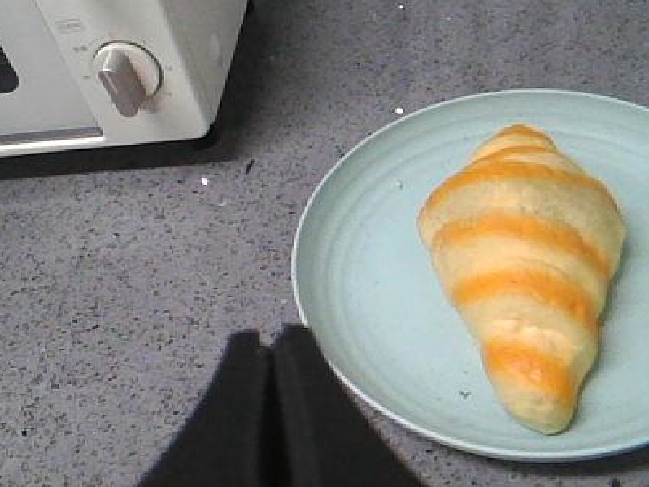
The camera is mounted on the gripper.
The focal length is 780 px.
The surface at (297, 65) closer than 250 millimeters to the lens?
nope
Pick the farther one: the bread seen at (529, 262) or the pale green plate seen at (378, 286).
the pale green plate
How much distance separates the camera from the surface at (220, 426)?
87 millimeters
What's the depth of the surface at (648, 61) in this frame?
442 millimeters
Does the surface at (200, 471) sit beyond the 200 millimeters mark from the camera?
nope
